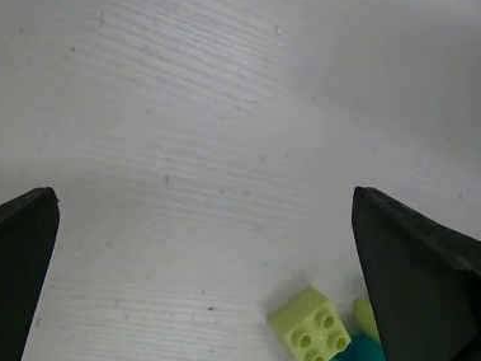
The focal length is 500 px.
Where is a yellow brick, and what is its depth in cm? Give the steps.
Pixel: (309, 327)
Edges: (290, 301), (331, 356)
Span in the image = √((331 - 290)² + (356 - 301)²) = 69 px
Actual span ≈ 3.6 cm
Depth = focal length · actual span / span in the image = 500 · 3.6 / 69 = 26.1 cm
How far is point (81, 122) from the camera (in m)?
0.23
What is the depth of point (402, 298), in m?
0.11
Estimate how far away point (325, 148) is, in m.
0.27
